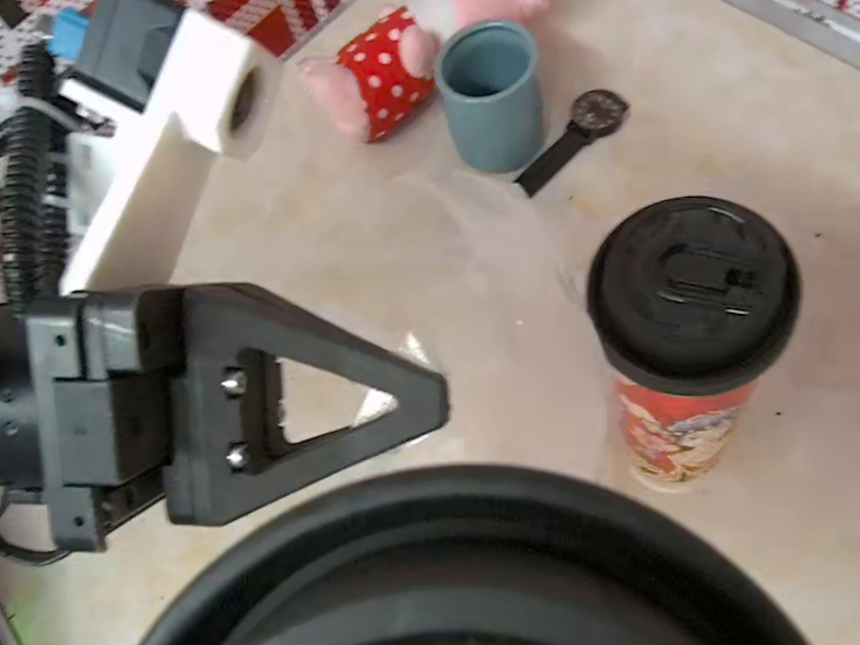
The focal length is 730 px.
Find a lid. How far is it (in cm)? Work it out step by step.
Pixel: (696, 281)
Opposite edges: (661, 201), (729, 389)
Apparent span = √((729 − 661)² + (389 − 201)²) = 200 px
Actual span ≈ 8.3 cm
Depth = focal length × actual span ÷ apparent span = 730 × 8.3 ÷ 200 = 30.3 cm
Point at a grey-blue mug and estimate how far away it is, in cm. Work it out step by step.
Pixel: (492, 54)
Opposite edges: (443, 101), (540, 93)
Apparent span = √((540 − 443)² + (101 − 93)²) = 97 px
Actual span ≈ 6.9 cm
Depth = focal length × actual span ÷ apparent span = 730 × 6.9 ÷ 97 = 51.9 cm
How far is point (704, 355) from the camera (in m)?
0.297
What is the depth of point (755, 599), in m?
0.075
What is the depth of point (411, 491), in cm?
7.8
